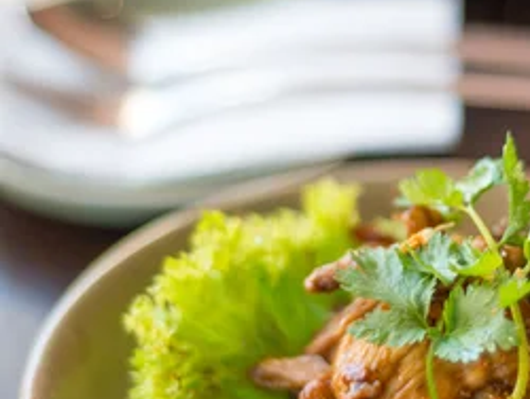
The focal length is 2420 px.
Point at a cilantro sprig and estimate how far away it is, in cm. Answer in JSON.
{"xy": [461, 274], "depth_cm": 61.8}
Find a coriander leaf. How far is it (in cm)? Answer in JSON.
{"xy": [516, 194], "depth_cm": 63.9}
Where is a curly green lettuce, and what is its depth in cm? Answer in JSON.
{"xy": [215, 368], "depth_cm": 68.0}
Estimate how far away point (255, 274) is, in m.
0.696
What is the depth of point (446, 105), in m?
0.857
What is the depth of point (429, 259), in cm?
62.3
